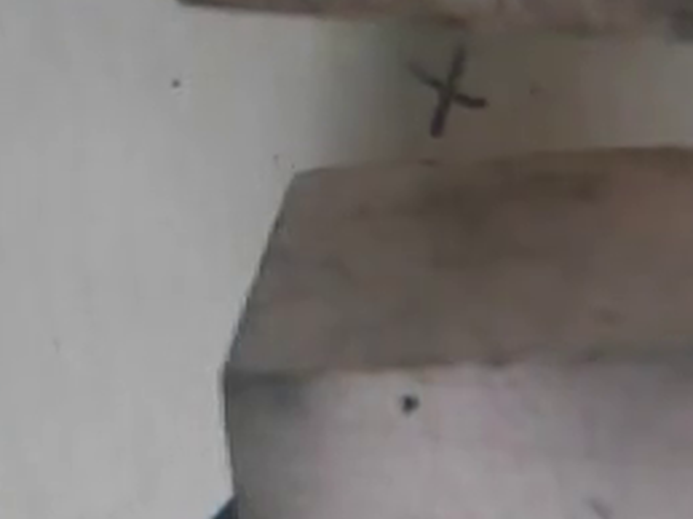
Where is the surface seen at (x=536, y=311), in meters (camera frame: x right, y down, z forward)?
(0.013, 0.004, 0.089)

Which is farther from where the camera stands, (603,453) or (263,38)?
(263,38)

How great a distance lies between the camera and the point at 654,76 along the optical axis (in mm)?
136

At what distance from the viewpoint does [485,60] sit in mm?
136

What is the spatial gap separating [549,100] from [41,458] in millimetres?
67

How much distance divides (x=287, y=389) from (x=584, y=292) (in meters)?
0.02

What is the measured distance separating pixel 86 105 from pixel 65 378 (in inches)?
1.16

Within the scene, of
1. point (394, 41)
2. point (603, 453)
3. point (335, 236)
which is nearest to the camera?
point (603, 453)

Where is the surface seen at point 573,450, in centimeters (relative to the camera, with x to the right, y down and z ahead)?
(1.5, 1.2, 8.4)

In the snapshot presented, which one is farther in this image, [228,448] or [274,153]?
[274,153]

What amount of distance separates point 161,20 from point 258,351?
5.9cm

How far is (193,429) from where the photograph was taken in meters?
0.15

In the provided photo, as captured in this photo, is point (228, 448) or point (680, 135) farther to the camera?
point (680, 135)

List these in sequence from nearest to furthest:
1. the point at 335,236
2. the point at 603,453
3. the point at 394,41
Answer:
the point at 603,453 < the point at 335,236 < the point at 394,41

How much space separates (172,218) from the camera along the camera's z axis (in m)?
0.14

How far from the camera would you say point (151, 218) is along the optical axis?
142mm

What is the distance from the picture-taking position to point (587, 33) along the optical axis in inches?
3.53

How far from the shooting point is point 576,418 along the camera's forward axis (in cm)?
8.4

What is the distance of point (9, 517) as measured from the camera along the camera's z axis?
151 millimetres

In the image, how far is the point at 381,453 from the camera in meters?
0.09

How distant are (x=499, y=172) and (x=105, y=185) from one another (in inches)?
1.82

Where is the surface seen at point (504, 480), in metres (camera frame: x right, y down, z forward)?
(0.010, 0.014, 0.085)
